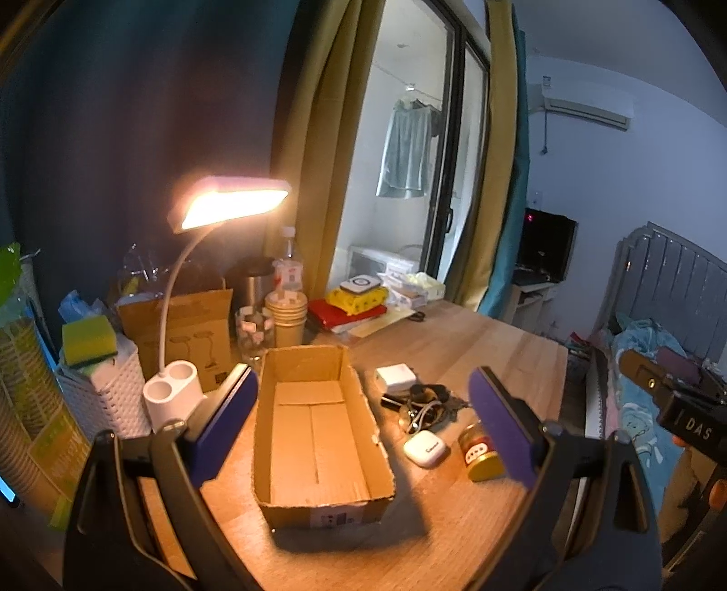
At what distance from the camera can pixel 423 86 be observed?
1.57 meters

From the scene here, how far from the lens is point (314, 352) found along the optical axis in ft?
1.39

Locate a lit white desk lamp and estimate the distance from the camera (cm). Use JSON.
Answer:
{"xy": [181, 387], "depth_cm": 27.5}

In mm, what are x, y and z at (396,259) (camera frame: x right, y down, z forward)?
(309, -296, 2414)

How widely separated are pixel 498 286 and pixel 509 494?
109.8 cm

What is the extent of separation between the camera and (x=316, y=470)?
0.28 meters

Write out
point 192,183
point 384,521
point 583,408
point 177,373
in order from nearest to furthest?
point 384,521 → point 177,373 → point 192,183 → point 583,408

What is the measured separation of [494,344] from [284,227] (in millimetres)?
550

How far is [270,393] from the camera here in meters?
0.37

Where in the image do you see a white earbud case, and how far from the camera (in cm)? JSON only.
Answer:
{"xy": [425, 448], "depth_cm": 30.5}

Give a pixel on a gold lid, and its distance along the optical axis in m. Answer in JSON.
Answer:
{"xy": [487, 468], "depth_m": 0.259}

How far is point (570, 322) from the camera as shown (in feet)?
5.96

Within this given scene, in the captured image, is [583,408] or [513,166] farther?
[583,408]

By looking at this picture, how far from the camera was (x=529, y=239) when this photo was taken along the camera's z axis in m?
1.75

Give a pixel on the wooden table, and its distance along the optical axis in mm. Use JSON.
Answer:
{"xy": [454, 522], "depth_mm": 216}

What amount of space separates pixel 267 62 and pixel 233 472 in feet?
2.08

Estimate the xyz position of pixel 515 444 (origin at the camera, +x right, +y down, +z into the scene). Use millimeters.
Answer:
(48, 48, 68)

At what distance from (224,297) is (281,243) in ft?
0.70

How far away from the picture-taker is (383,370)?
452 millimetres

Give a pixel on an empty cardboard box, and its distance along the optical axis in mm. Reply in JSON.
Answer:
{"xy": [317, 436], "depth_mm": 329}

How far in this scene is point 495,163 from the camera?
3.693ft

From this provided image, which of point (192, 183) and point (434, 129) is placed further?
point (434, 129)

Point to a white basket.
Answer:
[105,390]
